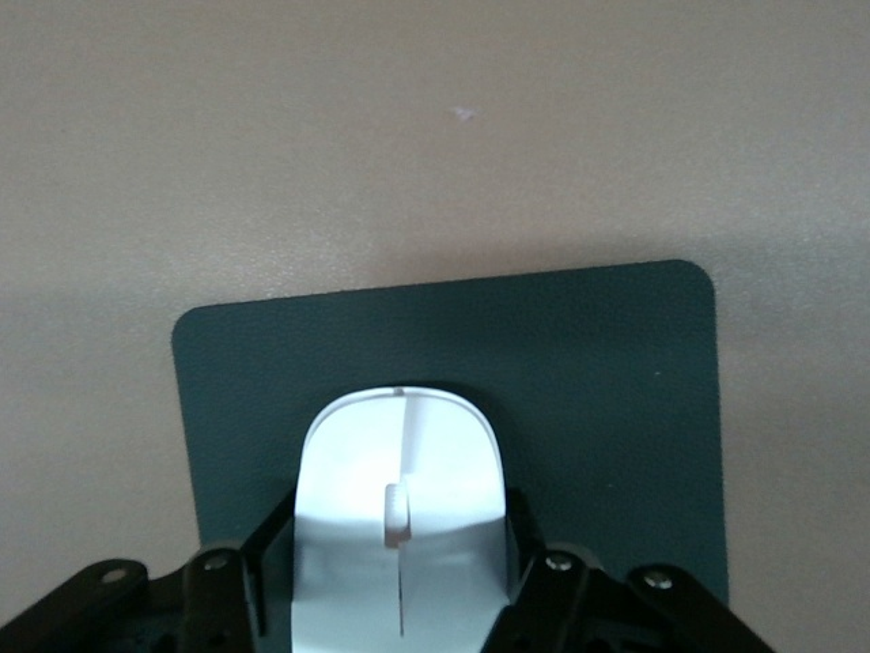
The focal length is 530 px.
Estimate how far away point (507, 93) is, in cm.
15.2
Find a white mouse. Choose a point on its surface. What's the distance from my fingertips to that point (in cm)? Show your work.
Where the fingertips would meet: pixel (406, 531), depth ≈ 16.4 cm
White mouse: pixel (400, 563), depth ≈ 14.3 cm
Ahead = object depth - fingertip depth = 14.3 - 16.4 = -2.1 cm
Right of the fingertips ≈ 0.0 cm
Down from the fingertips ≈ 0.1 cm
Straight-line distance = sqrt(ahead^2 + right^2 + down^2) = sqrt((-2.1)^2 + 0.0^2 + 0.1^2) = 2.1 cm
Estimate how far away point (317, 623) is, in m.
0.141
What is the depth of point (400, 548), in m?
0.143
